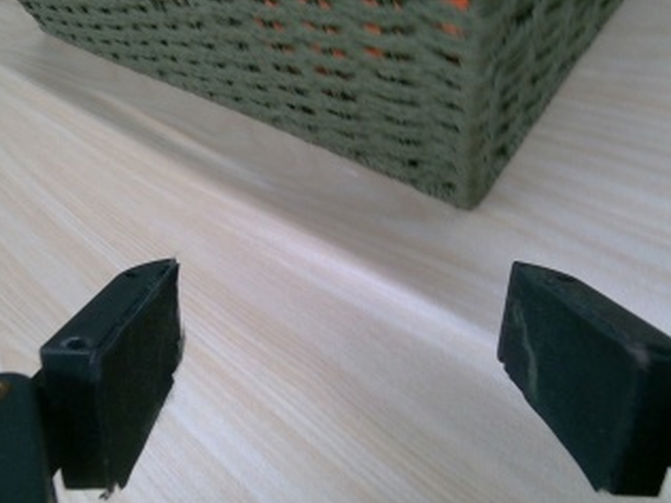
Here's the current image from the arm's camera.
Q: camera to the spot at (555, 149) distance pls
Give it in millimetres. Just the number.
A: 202
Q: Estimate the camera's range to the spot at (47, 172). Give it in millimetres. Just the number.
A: 281
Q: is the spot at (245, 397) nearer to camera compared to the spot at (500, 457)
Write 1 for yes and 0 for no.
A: 0
